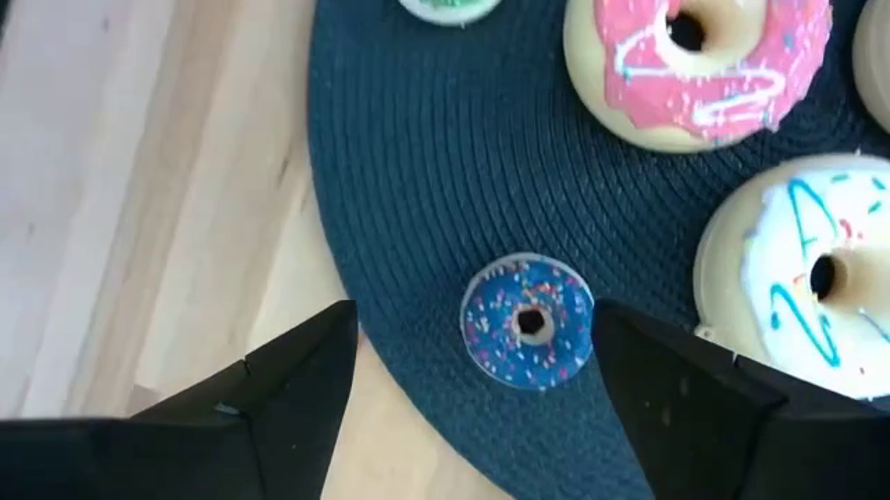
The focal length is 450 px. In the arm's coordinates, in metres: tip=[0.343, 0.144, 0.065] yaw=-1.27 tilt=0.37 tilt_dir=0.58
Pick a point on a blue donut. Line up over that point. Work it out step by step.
Blue donut: pixel (527, 320)
Spot straight below the gripper: (487, 299)
Offset right in the picture ≈ 0.015 m
Offset up in the picture ≈ -0.009 m
Picture right, in the arm's axes = (cos(yaw), sin(yaw)) = (cos(-1.27), sin(-1.27)) = (0.296, -0.955)
Picture up, in the arm's axes = (-sin(yaw), cos(yaw)) = (0.955, 0.296)
Move = offset right × picture right + offset up × picture up = 0.015 × (0.296, -0.955) + (-0.009) × (0.955, 0.296) = (-0.004, -0.017) m
New position = tip + move = (0.343, 0.144) + (-0.004, -0.017) = (0.339, 0.127) m
Distance to move = √((-0.004)² + (-0.017)²) = 0.017 m
Lined up before the move (within 0.02 m)? 0.017 < 0.02, so yes
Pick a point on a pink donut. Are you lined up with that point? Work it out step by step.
Pink donut: pixel (696, 63)
Spot straight below the gripper: (487, 299)
Offset right in the picture ≈ 0.068 m
Offset up in the picture ≈ 0.078 m
Picture right, in the arm's axes = (cos(yaw), sin(yaw)) = (cos(-1.27), sin(-1.27)) = (0.296, -0.955)
Picture up, in the arm's axes = (-sin(yaw), cos(yaw)) = (0.955, 0.296)
Move = offset right × picture right + offset up × picture up = 0.068 × (0.296, -0.955) + 0.078 × (0.955, 0.296) = (0.095, -0.042) m
New position = tip + move = (0.343, 0.144) + (0.095, -0.042) = (0.438, 0.102) m
Distance to move = √(0.095² + (-0.042)²) = 0.104 m
Lined up (within 0.02 m)? 0.104 ≥ 0.02, so no
